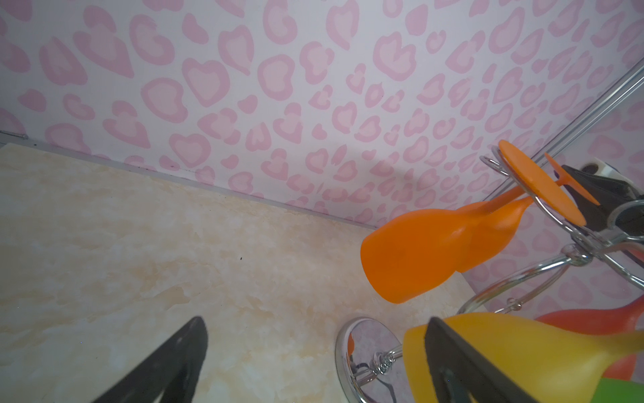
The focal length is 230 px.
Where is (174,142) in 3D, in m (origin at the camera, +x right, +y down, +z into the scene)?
(-0.270, -0.107, 0.438)

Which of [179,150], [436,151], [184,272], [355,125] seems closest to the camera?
[184,272]

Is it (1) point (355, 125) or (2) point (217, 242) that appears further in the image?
(1) point (355, 125)

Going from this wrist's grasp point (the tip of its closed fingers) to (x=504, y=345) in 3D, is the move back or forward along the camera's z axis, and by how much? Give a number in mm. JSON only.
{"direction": "forward", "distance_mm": 62}

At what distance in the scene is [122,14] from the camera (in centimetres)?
31.5

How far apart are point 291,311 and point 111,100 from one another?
44.4 centimetres

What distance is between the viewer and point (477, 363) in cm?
6.7

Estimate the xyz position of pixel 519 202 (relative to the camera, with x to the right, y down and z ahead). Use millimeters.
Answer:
(171, 0, 186)

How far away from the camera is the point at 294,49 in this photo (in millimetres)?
389

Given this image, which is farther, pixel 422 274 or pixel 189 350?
pixel 422 274

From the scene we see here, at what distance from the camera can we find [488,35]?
450mm

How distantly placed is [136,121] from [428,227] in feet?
1.61

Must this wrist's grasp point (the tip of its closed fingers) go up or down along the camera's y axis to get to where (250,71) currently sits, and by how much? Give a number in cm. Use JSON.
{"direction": "up", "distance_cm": 26.4}

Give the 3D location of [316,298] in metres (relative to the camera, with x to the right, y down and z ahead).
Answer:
(0.006, 0.167, 0.418)

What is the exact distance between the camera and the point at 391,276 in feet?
0.77

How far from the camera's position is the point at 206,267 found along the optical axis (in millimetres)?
359

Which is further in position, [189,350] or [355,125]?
[355,125]

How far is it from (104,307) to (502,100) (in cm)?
84.1

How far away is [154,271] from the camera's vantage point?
1.043ft

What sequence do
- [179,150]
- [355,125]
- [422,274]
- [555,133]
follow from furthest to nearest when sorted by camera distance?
[555,133]
[355,125]
[179,150]
[422,274]

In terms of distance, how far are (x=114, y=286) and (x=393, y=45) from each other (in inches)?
22.30

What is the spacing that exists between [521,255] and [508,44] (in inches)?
22.30

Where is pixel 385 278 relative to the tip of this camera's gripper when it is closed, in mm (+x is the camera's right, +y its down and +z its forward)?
(78, 26, 146)

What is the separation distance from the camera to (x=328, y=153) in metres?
0.53

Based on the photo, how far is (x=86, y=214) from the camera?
1.071 feet

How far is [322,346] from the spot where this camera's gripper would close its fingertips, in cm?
31.5

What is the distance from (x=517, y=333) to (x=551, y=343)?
17 mm
